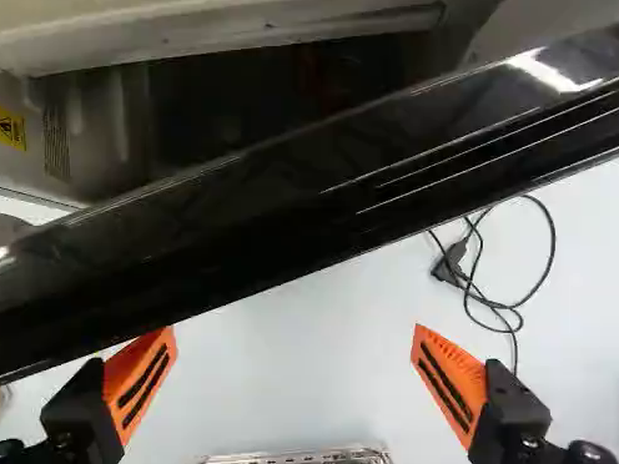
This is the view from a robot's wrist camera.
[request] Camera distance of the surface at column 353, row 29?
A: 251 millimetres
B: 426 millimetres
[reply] A
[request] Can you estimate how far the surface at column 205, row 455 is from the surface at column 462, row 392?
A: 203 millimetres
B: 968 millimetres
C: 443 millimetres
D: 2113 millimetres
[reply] B
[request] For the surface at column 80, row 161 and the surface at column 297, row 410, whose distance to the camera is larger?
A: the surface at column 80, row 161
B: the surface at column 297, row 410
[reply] B
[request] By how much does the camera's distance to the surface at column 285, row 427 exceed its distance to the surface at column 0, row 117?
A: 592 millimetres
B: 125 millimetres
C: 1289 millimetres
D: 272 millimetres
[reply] A
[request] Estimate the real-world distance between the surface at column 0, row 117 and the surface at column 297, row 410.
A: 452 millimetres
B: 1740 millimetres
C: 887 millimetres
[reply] C
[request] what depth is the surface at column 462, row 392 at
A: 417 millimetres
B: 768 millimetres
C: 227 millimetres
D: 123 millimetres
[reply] D
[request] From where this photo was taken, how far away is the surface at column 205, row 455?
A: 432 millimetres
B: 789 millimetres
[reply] B
